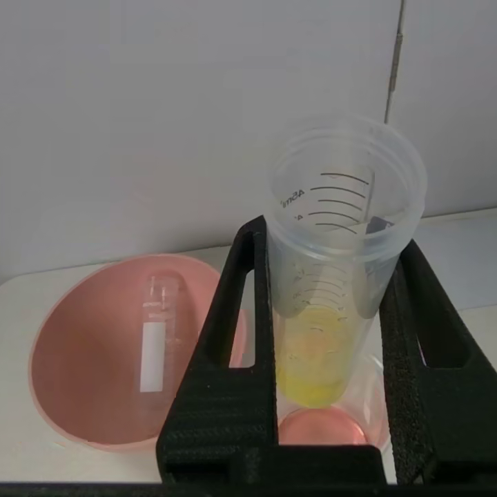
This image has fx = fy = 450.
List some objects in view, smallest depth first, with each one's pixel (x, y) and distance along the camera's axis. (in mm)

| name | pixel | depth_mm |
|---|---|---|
| clear plastic tube | [156, 381] | 322 |
| clear plastic cup | [359, 416] | 341 |
| pink bowl | [83, 358] | 346 |

